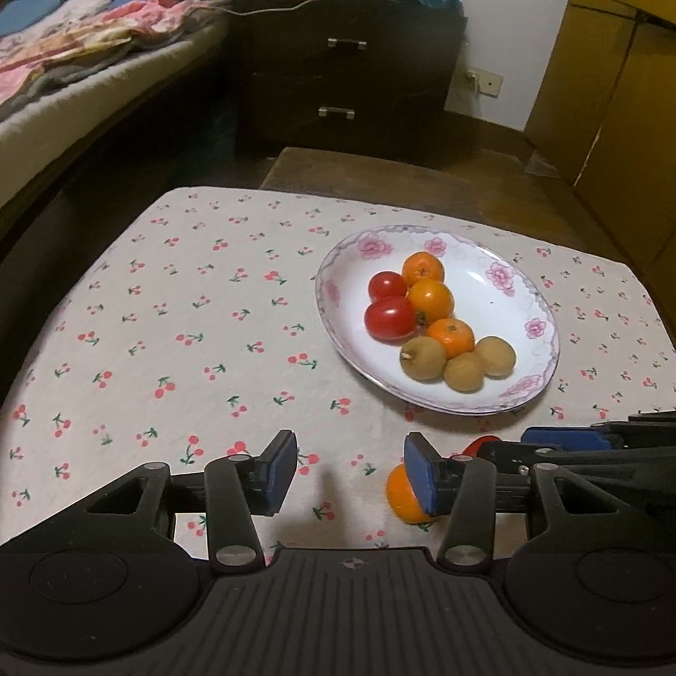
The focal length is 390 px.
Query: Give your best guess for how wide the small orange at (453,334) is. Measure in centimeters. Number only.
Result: 3.0
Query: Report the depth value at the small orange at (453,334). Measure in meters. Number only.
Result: 0.260
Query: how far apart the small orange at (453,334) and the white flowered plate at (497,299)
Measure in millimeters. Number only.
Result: 88
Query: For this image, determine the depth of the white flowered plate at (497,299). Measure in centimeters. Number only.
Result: 31.9
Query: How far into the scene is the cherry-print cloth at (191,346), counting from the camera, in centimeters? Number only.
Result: 25.6
